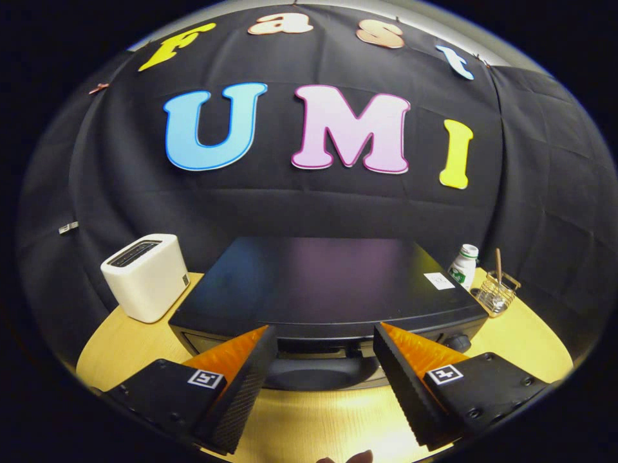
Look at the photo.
Input: Tell me the distance between the camera and the black toaster oven at x=320, y=276. Measure in cm. Roughly is fine. Tell me briefly.
Output: 24 cm, roughly.
Input: Tell me the distance between the camera and the spot at x=326, y=217. Measure in cm. Roughly is fine. Tell me briefly.
Output: 63 cm, roughly.
Input: Tell me the distance between the camera and the white slot toaster at x=146, y=276. Measure in cm. Roughly is fine. Tell me briefly.
Output: 32 cm, roughly.
Input: Tell me the distance between the camera and the round knob at x=459, y=341. Measure in cm. Roughly is fine. Tell me briefly.
Output: 14 cm, roughly.
Input: Tell me the distance between the camera and the spot at x=364, y=308. Measure in cm. Roughly is fine. Tell me briefly.
Output: 18 cm, roughly.
